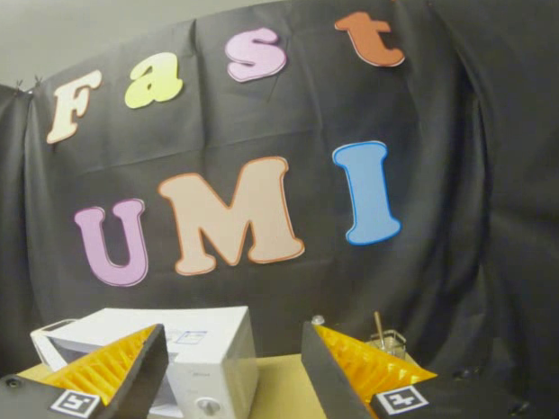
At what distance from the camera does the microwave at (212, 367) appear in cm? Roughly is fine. about 37 cm
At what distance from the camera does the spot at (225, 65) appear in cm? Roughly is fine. about 80 cm
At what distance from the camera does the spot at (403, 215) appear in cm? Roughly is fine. about 73 cm
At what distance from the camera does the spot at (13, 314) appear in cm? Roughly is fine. about 67 cm
